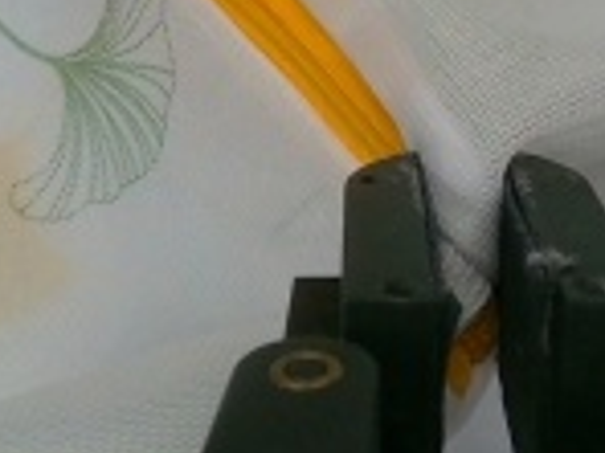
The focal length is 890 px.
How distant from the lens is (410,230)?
86mm

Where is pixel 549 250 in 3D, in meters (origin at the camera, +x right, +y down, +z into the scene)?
(0.023, 0.002, 0.080)

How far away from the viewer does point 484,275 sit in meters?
0.098

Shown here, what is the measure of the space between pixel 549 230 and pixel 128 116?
0.104 meters

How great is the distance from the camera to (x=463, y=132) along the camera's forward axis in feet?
0.345

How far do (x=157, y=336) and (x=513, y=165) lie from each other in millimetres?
79

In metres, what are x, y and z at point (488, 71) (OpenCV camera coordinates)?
(0.024, -0.020, 0.112)

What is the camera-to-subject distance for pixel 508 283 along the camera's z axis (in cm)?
9.1

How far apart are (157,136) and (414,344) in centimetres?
10.0

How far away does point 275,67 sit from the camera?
0.161m

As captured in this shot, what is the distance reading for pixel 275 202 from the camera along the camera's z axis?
0.498 feet

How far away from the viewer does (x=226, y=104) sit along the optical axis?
0.536 feet

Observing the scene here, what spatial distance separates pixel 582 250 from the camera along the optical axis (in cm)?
7.9

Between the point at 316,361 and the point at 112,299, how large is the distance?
9.5 centimetres

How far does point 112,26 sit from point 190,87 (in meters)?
0.023

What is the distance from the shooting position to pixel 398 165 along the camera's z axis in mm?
101

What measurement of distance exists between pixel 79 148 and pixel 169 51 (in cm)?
2.5

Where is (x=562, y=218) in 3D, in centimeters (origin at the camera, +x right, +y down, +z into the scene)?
(2.6, -0.1, 8.6)
